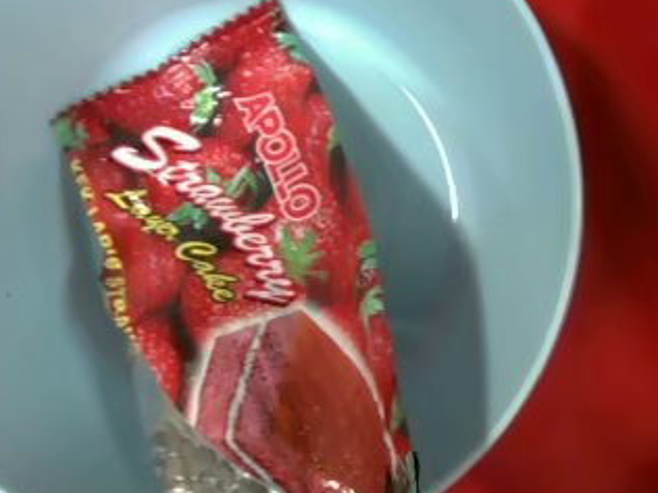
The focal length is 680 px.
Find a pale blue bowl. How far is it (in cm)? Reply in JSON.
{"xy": [42, 5], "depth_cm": 12.4}
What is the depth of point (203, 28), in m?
0.144
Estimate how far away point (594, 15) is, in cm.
15.3
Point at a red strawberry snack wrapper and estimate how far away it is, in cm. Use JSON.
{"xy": [205, 157], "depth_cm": 13.6}
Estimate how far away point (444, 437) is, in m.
0.120
